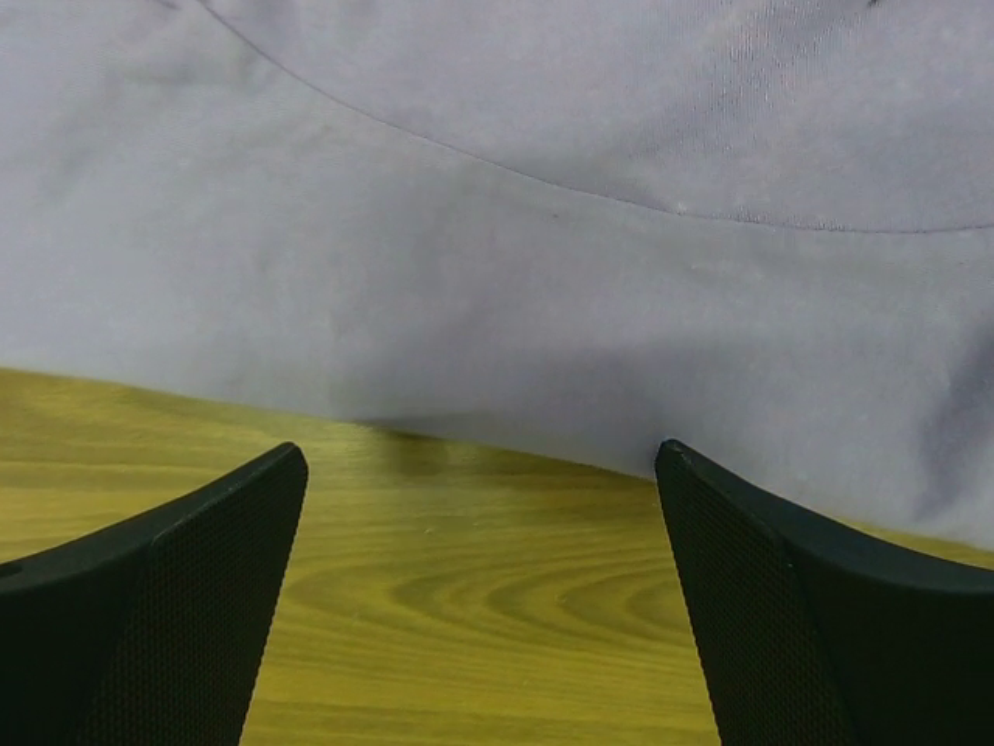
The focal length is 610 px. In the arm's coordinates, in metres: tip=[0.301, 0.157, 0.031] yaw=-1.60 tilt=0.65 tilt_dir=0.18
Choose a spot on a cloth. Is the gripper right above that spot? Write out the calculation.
Cloth: pixel (584, 232)
Where the gripper would land: (488, 434)
Error right in the picture ≈ 0.024 m
Error up in the picture ≈ 0.053 m
Picture right, in the arm's axes = (cos(yaw), sin(yaw)) = (cos(-1.60), sin(-1.60)) = (-0.029, -1.000)
Picture up, in the arm's axes = (-sin(yaw), cos(yaw)) = (1.000, -0.029)
Move = error right × picture right + error up × picture up = 0.024 × (-0.029, -1.000) + 0.053 × (1.000, -0.029) = (0.052, -0.026) m
Goal = tip + move = (0.301, 0.157) + (0.052, -0.026) = (0.353, 0.131) m
Distance to move = √(0.052² + (-0.026)²) = 0.058 m
Lined up (within 0.02 m)? 0.058 ≥ 0.02, so no
